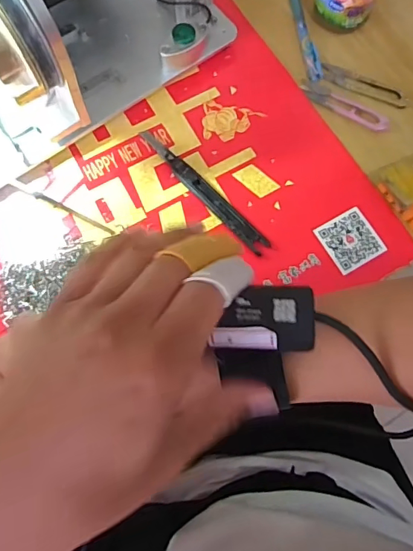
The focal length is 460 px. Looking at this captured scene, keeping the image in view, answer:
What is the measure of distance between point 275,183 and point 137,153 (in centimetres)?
14.2

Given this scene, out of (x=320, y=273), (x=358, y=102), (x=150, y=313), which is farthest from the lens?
(x=358, y=102)

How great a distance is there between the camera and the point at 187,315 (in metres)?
0.20

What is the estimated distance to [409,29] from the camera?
0.50 meters

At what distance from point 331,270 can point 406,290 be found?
18.0cm

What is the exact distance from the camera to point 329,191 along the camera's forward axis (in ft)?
1.48

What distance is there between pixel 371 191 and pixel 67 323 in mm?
347

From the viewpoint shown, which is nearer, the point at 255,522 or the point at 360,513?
the point at 255,522

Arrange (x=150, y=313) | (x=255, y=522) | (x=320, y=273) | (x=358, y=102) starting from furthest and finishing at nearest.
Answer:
(x=358, y=102) → (x=320, y=273) → (x=255, y=522) → (x=150, y=313)

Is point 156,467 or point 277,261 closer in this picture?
point 156,467

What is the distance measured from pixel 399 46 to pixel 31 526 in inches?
21.67

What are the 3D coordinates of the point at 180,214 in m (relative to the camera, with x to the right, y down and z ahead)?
(-0.025, -0.060, 0.446)

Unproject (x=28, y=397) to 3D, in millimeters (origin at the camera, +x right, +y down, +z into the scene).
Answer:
(-74, 50, 197)

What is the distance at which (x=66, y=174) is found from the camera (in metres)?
0.45

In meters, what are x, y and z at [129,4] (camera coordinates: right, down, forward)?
(-0.084, -0.295, 0.482)

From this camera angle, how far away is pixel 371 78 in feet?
1.58

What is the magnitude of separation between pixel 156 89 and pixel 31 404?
377mm

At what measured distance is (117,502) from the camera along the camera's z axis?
19.6 cm

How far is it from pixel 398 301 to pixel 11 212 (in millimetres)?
355

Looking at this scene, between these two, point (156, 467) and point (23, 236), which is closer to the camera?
point (156, 467)

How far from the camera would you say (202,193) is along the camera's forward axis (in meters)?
0.44

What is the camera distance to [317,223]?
17.44 inches

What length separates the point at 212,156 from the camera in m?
0.46
